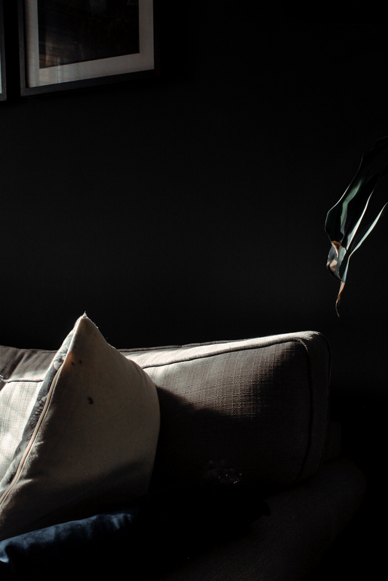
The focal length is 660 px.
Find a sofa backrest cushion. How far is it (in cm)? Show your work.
Position in the image: (241, 408)
Endpoints: (161, 411), (328, 403)
Size in the image = √((328 − 161)² + (411 − 403)²) = 167 px
Actual size ≈ 42.0 cm
Distance = focal length × actual size / size in the image = 660 × 42.0 / 167 = 166.0 cm
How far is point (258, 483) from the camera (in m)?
1.61
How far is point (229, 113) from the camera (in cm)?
222.8
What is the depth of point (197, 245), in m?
2.29
